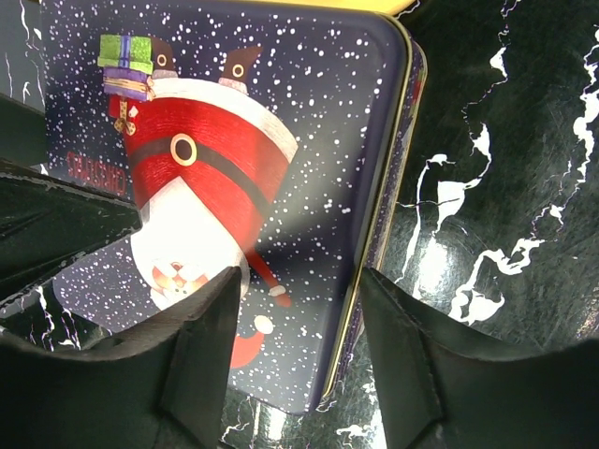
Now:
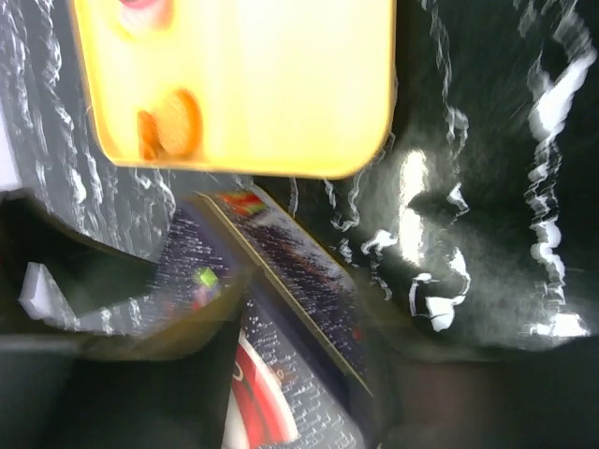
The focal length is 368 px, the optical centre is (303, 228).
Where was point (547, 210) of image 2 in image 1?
[593, 80]
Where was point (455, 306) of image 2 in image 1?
[467, 189]
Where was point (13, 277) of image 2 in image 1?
out of view
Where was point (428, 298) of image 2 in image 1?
[437, 182]
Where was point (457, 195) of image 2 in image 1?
[497, 62]
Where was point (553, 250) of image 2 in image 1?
[587, 125]
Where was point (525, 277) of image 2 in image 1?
[550, 155]
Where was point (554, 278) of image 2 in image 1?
[580, 155]
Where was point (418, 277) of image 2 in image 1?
[431, 158]
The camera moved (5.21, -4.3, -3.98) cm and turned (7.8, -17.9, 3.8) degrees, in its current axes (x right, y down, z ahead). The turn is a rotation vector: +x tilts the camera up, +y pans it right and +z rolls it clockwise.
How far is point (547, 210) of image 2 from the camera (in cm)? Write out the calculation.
Same point in image 1: (593, 80)
Lens distortion: small
With the camera's turn undone = (593, 80) rotated by (-7.8, 17.9, -3.8) degrees = (805, 63)
Disparity in x = 805 - 547 = 258 px
Pixels from centre = 805 - 303 = 502 px
Depth = (focal length · move right - pixels from centre · move ahead) / disparity = (368 · 5.21 - 502 · (-3.98)) / 258 = (1917.28 - (-1997.96)) / 258 = 3915.24 / 258 = 15.2 cm
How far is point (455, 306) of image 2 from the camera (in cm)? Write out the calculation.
Same point in image 1: (467, 189)
Lens distortion: small
With the camera's turn undone = (467, 189) rotated by (-7.8, 17.9, -3.8) degrees = (629, 219)
Disparity in x = 629 - 455 = 174 px
Pixels from centre = 629 - 303 = 326 px
Depth = (focal length · move right - pixels from centre · move ahead) / disparity = (368 · 5.21 - 326 · (-3.98)) / 174 = (1917.28 - (-1297.48)) / 174 = 3214.76 / 174 = 18.5 cm
